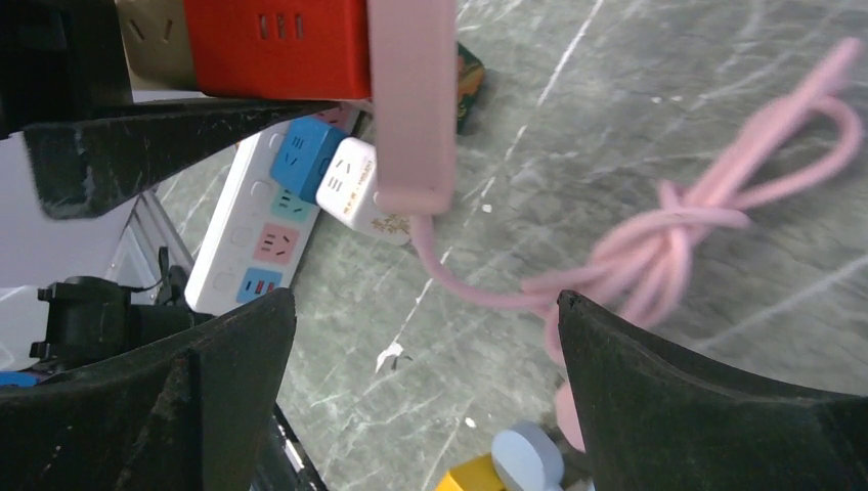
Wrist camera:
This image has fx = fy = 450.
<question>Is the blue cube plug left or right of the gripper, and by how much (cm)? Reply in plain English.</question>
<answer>I need to move sideways to line up with the blue cube plug, and the move is 9.5 centimeters left.</answer>
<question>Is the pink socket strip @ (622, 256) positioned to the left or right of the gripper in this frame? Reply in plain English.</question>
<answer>For alignment with the pink socket strip @ (622, 256), the direction of travel is right.</answer>
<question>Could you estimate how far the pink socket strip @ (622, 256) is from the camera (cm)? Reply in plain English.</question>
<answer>Looking through the camera, the pink socket strip @ (622, 256) is about 24.1 centimeters away.</answer>
